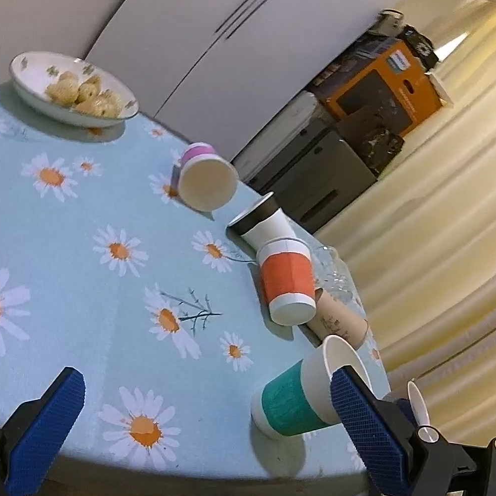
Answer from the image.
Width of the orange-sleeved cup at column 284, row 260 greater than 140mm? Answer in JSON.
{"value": false}

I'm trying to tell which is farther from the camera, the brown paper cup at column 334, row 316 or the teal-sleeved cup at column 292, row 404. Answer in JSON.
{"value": "brown paper cup"}

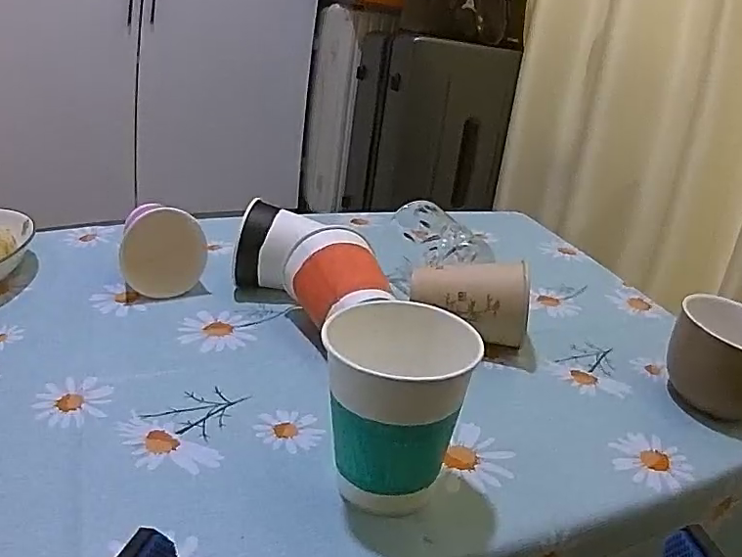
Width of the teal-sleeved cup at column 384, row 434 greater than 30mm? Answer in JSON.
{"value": true}

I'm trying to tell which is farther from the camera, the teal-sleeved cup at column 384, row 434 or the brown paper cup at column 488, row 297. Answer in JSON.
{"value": "brown paper cup"}

